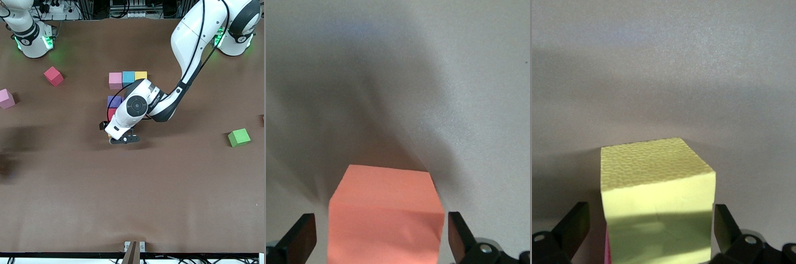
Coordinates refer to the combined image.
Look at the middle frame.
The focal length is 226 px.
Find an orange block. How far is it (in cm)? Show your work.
Position in the image: (383, 208)
Edge pixels: (329, 217), (443, 222)
Size in pixels = sqrt((443 - 329)^2 + (222 - 217)^2) = 114 px
Actual size: about 5.9 cm
Distance = focal length * actual size / size in pixels = 226 * 5.9 / 114 = 11.7 cm
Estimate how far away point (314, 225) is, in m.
0.15
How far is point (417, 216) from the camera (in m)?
0.12
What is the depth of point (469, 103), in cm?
16.2
